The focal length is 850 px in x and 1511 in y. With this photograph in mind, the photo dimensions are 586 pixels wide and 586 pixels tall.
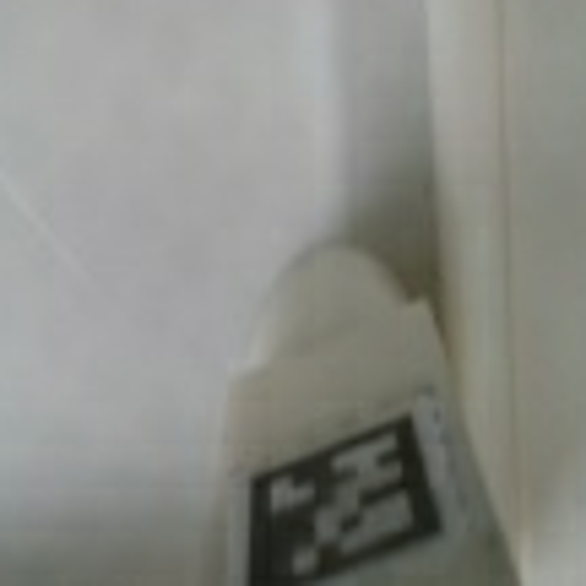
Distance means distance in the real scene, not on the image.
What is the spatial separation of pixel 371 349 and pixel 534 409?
0.025 meters

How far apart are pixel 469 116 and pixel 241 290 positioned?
0.152ft

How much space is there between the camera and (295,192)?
14.8cm

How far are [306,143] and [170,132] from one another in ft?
0.075

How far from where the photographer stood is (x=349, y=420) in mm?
110

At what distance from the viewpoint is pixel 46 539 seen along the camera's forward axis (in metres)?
0.156

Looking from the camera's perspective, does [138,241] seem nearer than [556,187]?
No

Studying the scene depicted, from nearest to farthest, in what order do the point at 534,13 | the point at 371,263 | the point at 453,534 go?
the point at 453,534, the point at 534,13, the point at 371,263

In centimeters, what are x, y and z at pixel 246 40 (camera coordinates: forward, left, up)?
(14.4, 0.8, 2.4)

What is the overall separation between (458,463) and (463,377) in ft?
0.109

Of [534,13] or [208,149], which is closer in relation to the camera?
[534,13]

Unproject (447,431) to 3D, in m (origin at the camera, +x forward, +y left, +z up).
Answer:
(0.101, -0.018, -0.009)

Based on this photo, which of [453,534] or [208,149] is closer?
[453,534]

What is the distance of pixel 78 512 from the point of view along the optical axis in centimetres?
15.5

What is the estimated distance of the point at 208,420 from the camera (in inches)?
6.02

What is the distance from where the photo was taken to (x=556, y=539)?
130mm

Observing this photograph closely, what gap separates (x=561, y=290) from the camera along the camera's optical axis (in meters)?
0.125

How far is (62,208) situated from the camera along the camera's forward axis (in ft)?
0.484

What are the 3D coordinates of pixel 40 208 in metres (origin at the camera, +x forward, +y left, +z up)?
(0.148, 0.043, 0.008)

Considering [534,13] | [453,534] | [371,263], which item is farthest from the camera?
[371,263]

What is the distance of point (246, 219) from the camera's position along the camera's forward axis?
14.8 centimetres

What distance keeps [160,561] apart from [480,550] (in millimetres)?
87

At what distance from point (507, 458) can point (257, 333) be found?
4.6 centimetres
